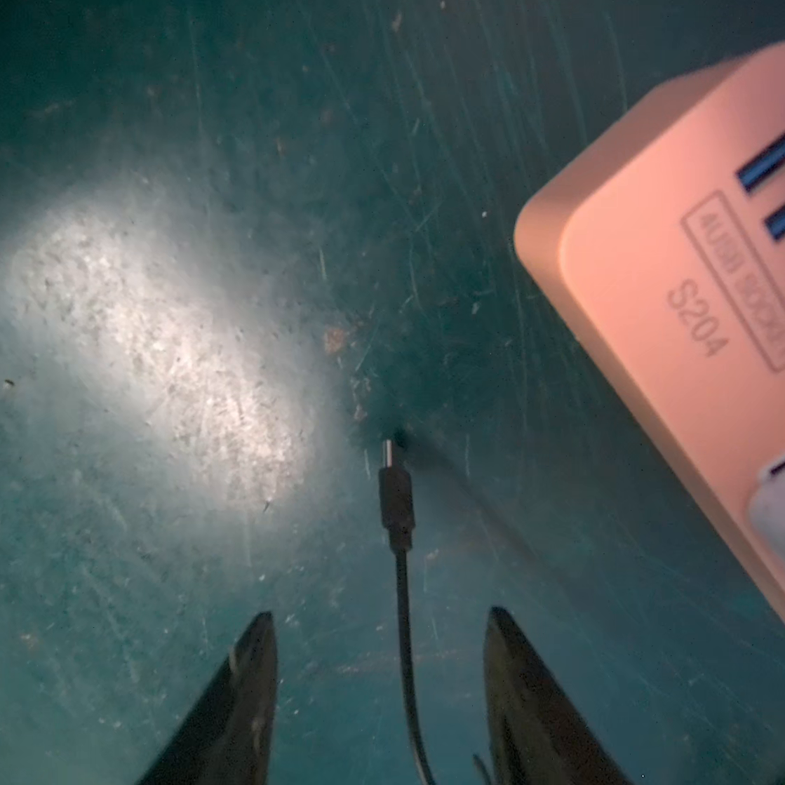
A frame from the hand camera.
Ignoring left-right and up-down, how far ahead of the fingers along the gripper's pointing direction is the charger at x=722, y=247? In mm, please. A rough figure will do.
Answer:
21 mm.
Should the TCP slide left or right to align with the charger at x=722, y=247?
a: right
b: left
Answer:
a
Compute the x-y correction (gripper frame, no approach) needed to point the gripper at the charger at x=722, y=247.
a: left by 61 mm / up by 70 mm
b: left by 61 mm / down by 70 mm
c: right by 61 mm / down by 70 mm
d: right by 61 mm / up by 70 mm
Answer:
d
